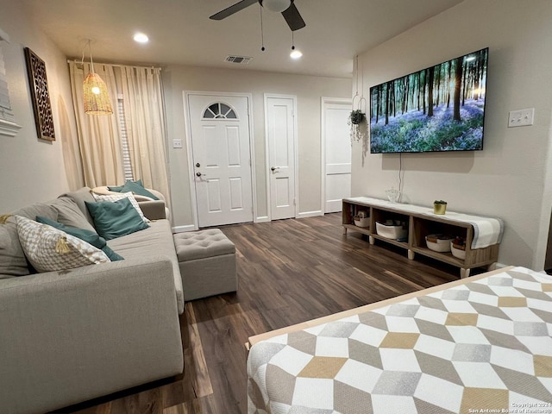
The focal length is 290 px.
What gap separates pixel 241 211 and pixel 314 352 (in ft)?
13.6

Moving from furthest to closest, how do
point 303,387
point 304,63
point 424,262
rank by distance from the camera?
point 304,63, point 424,262, point 303,387

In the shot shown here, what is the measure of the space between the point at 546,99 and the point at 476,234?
112cm

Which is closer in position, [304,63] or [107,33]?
[107,33]

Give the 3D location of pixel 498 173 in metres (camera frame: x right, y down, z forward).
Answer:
(1.93, -0.29, 2.54)

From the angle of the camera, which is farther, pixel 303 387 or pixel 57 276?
pixel 57 276

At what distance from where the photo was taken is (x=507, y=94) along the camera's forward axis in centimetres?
243

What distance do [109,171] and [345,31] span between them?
137 inches

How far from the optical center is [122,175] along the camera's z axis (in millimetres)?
4105

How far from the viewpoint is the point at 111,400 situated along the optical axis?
4.50 feet

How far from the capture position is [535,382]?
740 mm

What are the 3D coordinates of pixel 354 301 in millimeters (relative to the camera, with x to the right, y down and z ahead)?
(600, 726, 2244)

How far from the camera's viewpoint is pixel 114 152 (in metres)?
4.04

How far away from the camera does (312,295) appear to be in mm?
2365

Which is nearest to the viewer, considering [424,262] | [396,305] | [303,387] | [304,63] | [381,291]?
[303,387]

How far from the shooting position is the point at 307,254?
11.0 ft

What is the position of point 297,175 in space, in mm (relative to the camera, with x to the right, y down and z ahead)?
(377, -562, 5211)

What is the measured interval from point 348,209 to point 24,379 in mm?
3574

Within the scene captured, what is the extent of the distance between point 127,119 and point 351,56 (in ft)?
10.7

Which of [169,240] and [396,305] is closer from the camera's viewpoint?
[396,305]

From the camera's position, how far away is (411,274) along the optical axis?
272 centimetres

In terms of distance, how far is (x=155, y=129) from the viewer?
166 inches

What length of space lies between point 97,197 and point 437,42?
3.75 metres
